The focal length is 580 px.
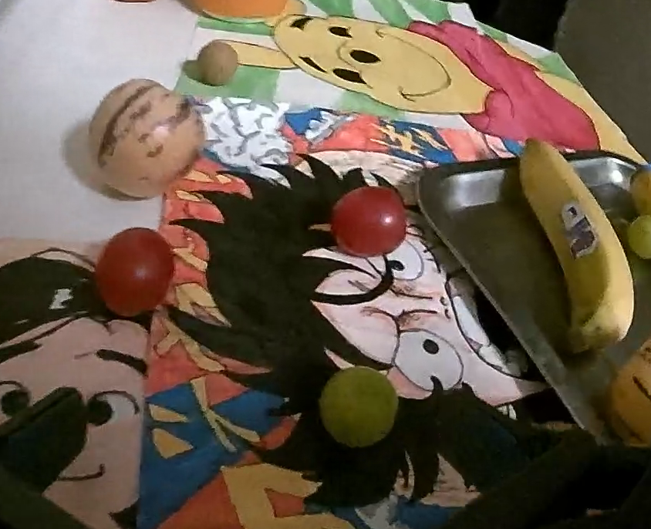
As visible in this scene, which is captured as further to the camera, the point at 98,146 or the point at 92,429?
the point at 98,146

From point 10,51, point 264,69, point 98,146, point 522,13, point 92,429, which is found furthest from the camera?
point 522,13

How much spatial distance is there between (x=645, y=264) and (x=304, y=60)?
0.889 feet

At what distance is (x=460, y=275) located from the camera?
0.868 ft

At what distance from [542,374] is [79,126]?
253 millimetres

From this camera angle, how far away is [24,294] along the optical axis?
0.191 m

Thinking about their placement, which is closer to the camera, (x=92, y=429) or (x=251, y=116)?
(x=92, y=429)

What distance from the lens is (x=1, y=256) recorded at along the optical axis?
0.200 m

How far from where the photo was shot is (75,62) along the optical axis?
32.3cm

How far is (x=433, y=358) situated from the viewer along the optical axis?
0.732ft

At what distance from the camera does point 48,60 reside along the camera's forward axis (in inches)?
12.47

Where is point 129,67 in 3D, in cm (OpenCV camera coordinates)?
(-12.3, -12.6, 33.4)

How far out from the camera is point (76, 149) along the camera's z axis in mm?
259

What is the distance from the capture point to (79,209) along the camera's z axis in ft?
0.757

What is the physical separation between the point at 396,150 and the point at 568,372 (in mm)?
159

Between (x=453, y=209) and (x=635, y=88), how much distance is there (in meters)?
1.207

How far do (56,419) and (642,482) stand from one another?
11.6 cm

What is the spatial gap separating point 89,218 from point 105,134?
0.121ft

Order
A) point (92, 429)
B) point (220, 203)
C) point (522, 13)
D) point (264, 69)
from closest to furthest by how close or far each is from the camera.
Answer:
1. point (92, 429)
2. point (220, 203)
3. point (264, 69)
4. point (522, 13)

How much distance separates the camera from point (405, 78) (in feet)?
1.380

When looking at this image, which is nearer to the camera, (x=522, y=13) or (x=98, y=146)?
(x=98, y=146)

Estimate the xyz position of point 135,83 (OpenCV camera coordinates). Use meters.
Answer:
(-0.080, -0.077, 0.225)

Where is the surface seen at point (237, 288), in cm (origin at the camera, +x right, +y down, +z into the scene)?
(-3.4, 0.9, 22.2)
